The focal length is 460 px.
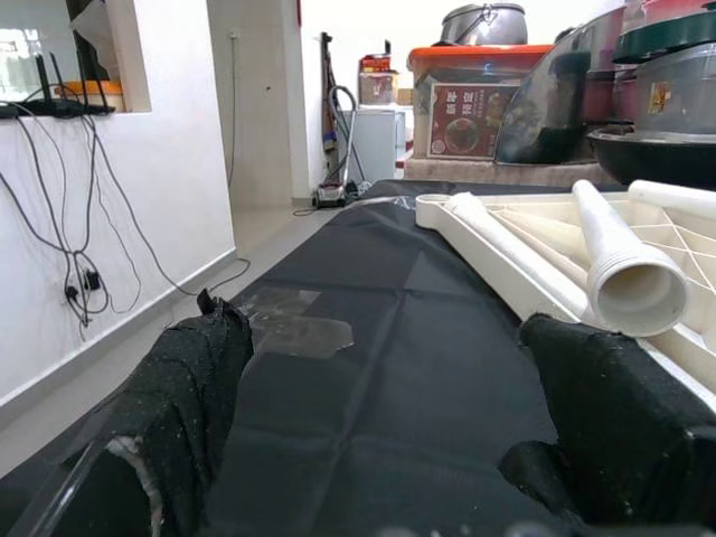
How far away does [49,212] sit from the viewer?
1376 mm

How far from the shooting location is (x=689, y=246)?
0.429 m

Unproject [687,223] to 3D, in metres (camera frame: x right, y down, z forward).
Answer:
(0.321, -0.045, 0.447)

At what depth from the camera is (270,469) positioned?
8.28 inches

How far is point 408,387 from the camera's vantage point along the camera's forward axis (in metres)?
0.275

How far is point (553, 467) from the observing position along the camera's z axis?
86mm

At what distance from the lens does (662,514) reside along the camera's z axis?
0.063m

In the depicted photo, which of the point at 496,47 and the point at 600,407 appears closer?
the point at 600,407

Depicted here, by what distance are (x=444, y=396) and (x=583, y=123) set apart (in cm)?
115.3

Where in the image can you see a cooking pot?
[482, 21]

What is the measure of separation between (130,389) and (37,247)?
1.585 m

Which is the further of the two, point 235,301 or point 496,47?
point 496,47

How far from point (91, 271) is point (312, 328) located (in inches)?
58.49

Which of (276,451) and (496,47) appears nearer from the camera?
(276,451)

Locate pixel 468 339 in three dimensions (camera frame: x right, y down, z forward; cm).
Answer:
(7.7, 5.1, 33.1)

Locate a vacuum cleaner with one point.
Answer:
[330, 192]

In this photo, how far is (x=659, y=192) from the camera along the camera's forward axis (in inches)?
18.31

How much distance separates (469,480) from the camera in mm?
205

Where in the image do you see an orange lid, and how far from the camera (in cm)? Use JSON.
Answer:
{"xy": [481, 50], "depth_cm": 114.2}
